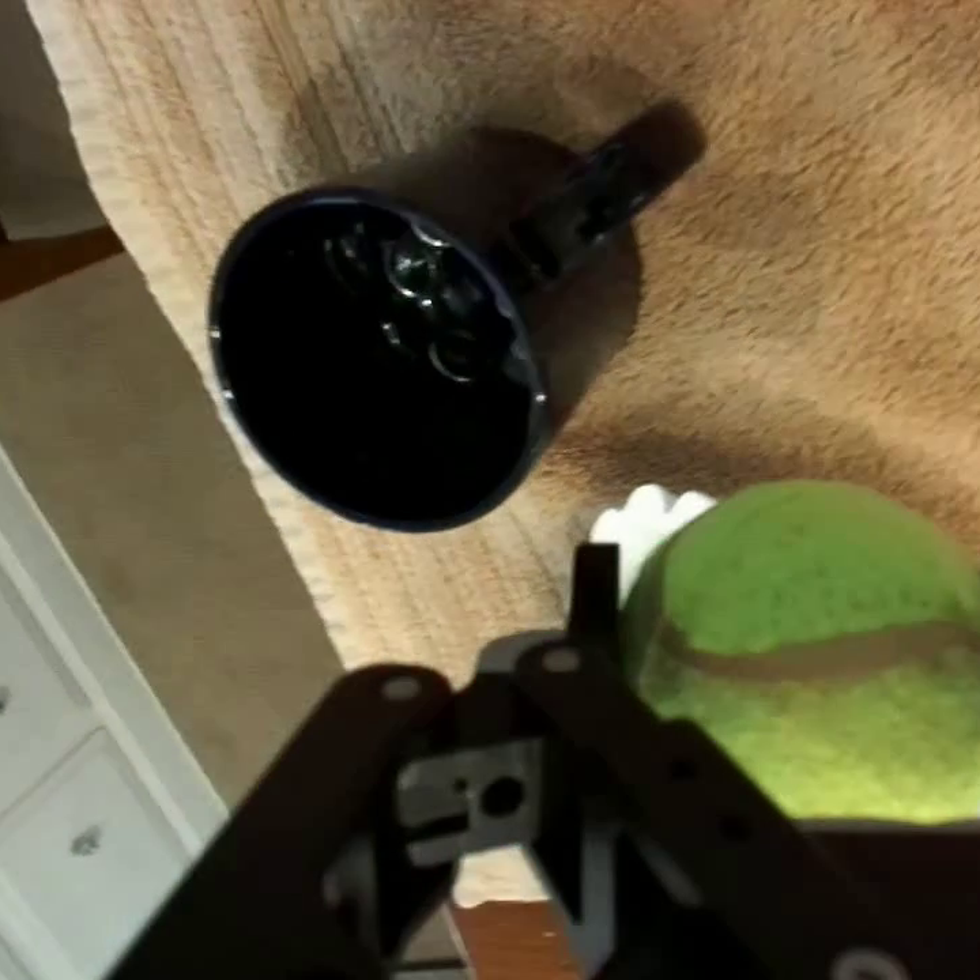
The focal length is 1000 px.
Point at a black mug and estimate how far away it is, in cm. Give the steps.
Location: (428, 287)
Endpoints: (420, 152), (533, 465)
Span in the image = sqrt((533 - 420)^2 + (465 - 152)^2) = 333 px
Real span ≈ 8.1 cm
Depth = focal length * real span / span in the image = 1000 * 8.1 / 333 = 24.3 cm
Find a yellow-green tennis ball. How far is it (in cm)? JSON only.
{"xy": [815, 630], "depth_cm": 14.2}
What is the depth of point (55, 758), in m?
1.552
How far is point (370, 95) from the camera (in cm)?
29.3
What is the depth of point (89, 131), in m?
0.321
